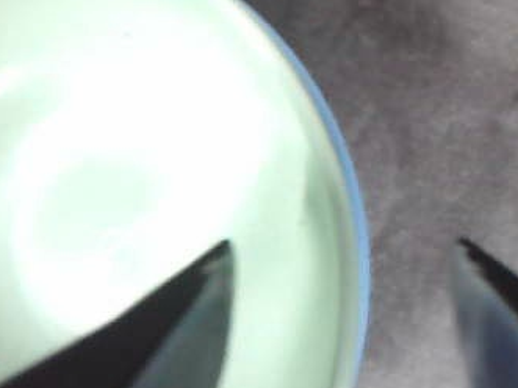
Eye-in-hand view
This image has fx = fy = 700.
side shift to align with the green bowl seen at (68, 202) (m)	left by 0.074
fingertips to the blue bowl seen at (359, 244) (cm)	0.4
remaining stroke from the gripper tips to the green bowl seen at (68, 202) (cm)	5.3
